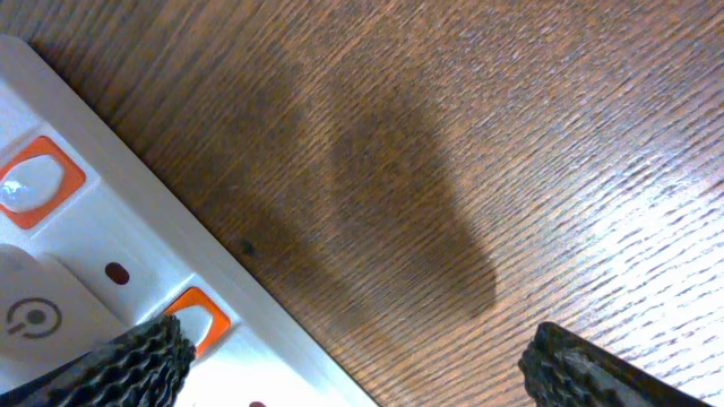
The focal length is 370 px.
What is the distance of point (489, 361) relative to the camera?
0.396ft

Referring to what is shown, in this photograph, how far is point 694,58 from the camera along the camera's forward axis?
0.289 ft

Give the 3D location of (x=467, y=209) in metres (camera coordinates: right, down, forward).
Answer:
(0.032, 0.002, 0.107)

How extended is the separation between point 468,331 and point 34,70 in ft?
0.51

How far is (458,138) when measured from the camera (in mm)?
102

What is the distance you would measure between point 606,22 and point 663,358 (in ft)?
0.33

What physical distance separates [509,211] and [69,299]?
4.63 inches

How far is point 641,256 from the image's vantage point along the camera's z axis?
10.2 cm

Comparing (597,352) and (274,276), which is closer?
(597,352)

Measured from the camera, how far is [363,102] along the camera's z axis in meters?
0.10

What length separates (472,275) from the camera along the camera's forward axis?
0.11 metres

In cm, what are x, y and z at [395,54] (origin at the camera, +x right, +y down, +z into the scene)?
(1.0, -3.9, 9.8)

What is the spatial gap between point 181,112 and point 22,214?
5.0 centimetres

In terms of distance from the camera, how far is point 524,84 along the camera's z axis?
0.313ft

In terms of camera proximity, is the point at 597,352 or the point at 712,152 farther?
the point at 712,152

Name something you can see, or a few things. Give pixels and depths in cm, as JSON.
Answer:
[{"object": "socket", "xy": [68, 236], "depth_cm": 9.9}, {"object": "orange switch", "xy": [194, 317], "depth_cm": 10.4}]

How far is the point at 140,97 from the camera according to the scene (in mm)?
112
